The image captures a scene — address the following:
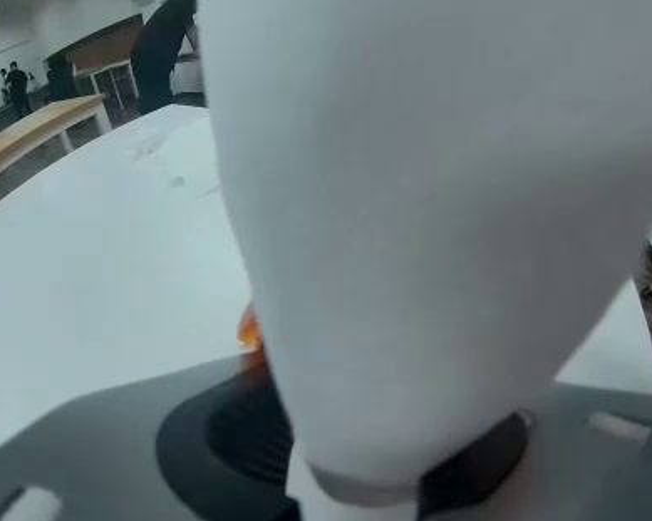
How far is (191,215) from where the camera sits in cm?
22.0

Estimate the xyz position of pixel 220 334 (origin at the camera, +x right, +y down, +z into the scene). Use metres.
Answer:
(-0.065, 0.047, 0.152)

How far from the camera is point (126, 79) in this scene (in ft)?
8.18

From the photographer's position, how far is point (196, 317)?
158mm

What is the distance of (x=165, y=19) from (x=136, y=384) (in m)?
2.33

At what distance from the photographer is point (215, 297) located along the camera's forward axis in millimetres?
168

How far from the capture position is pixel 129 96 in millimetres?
2735

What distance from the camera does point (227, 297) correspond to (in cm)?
16.9

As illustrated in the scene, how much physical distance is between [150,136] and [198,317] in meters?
0.38

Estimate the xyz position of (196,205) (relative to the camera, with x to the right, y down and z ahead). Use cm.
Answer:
(-12.7, -5.2, 22.9)

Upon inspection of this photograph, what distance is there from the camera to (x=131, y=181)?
0.26 meters

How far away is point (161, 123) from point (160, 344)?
1.466 feet

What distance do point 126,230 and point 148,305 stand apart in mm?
100

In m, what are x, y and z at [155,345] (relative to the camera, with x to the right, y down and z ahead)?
(-0.108, 0.057, 0.144)

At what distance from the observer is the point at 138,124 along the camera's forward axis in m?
0.40

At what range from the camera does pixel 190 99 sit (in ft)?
8.71
